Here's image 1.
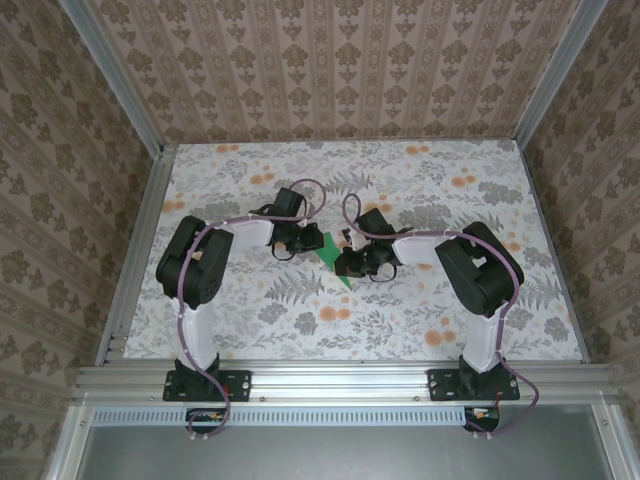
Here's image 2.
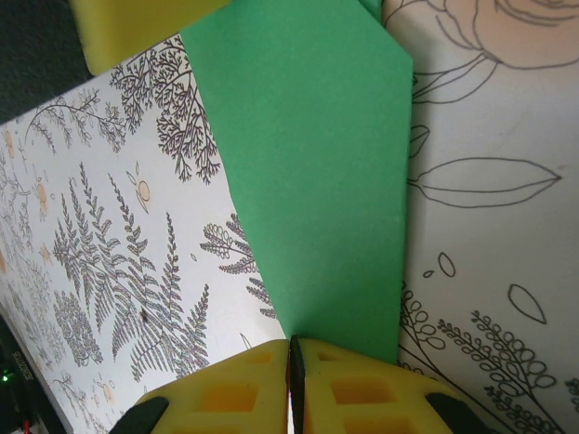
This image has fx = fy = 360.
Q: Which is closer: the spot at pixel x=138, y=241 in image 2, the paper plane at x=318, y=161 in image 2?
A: paper plane at x=318, y=161 in image 2
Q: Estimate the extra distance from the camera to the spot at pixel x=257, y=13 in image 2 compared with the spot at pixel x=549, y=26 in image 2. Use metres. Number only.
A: 0.028
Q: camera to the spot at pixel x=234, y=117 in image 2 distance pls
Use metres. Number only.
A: 0.089
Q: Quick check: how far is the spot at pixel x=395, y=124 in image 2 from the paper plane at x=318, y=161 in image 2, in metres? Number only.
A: 0.018
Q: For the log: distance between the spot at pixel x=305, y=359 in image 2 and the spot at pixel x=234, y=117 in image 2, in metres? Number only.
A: 0.059
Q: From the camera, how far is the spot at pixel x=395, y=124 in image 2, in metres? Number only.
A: 0.064
